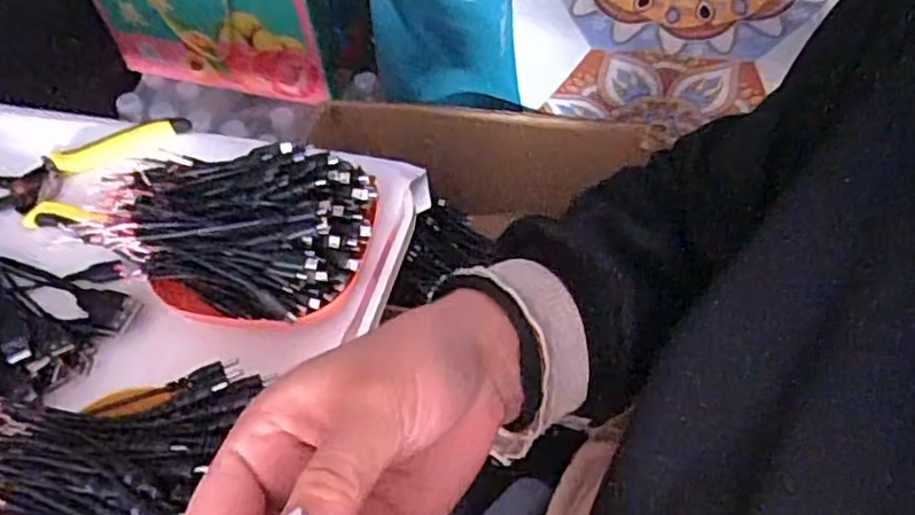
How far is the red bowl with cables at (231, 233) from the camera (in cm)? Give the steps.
Opposite edges: (44, 221), (370, 238)
True span ≈ 21.4 cm
Span in pixels = √((370 − 44)² + (238 − 221)²) = 326 px
Focal length ≈ 730 px
Depth = focal length × true span ÷ span in pixels = 730 × 21.4 ÷ 326 = 47.9 cm
